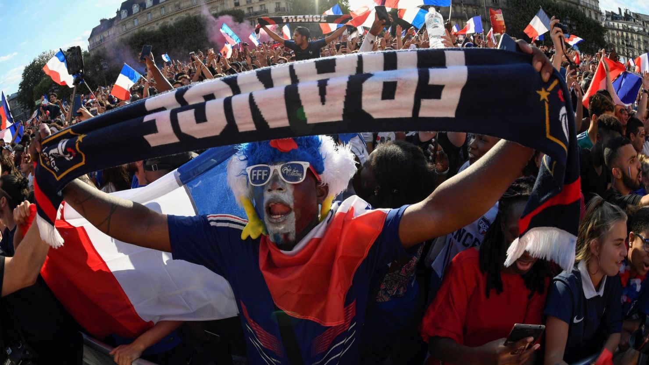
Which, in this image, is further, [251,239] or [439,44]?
[439,44]

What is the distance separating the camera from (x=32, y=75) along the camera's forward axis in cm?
6019

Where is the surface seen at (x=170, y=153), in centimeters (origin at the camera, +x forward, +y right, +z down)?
(180, -58, -11)

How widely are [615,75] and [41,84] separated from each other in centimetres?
5687

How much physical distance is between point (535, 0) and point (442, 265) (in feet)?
199

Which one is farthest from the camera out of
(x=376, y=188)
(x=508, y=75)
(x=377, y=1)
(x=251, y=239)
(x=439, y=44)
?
(x=377, y=1)

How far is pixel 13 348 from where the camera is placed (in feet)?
7.50

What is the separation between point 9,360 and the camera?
2279 mm

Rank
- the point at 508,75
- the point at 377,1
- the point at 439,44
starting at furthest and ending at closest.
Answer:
1. the point at 377,1
2. the point at 439,44
3. the point at 508,75

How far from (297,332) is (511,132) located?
116 centimetres

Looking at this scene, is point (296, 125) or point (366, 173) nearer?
point (296, 125)

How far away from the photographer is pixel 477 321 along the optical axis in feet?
7.30

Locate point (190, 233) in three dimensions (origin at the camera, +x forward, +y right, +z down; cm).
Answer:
(211, -59, 23)

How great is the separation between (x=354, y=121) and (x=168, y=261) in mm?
1549

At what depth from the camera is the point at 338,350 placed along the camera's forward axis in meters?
2.01

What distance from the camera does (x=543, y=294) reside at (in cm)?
229

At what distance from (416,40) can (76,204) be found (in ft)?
32.7

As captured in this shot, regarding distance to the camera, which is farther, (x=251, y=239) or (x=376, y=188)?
(x=376, y=188)

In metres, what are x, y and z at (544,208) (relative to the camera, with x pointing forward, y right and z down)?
(1.64, 0.76, 0.09)

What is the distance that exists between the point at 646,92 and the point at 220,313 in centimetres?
670

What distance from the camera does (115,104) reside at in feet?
38.8

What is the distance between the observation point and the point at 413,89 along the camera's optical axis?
159cm

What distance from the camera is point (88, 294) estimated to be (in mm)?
2521
